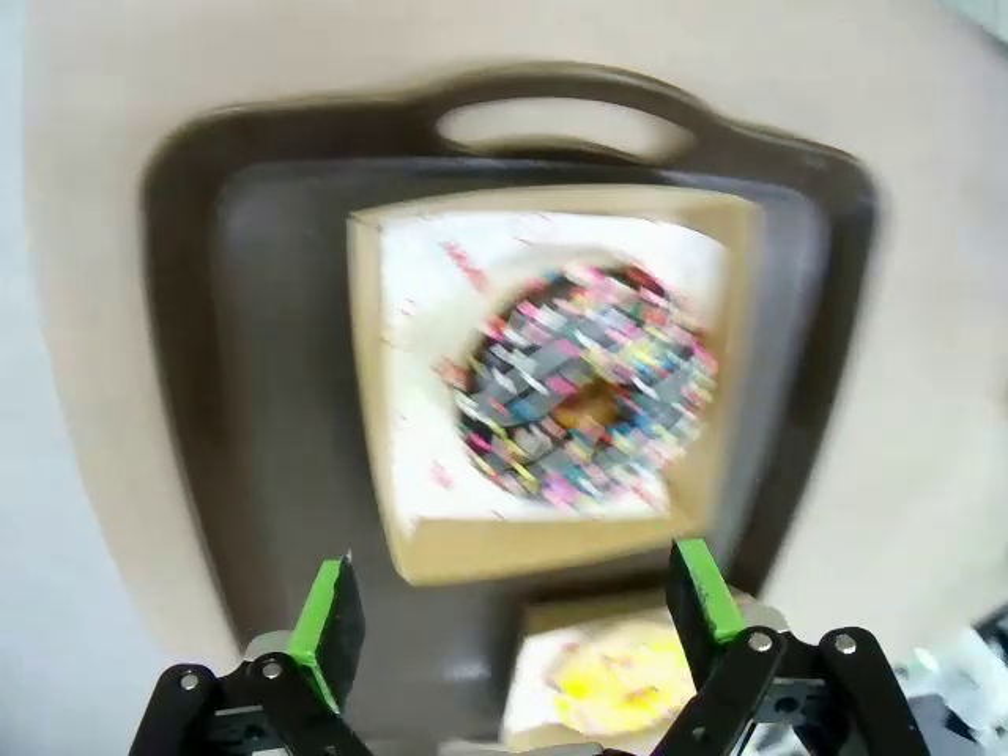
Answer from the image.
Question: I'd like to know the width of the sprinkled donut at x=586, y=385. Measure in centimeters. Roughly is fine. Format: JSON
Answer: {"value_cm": 9}

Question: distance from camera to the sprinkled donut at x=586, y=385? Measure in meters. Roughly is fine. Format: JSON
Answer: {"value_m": 0.19}

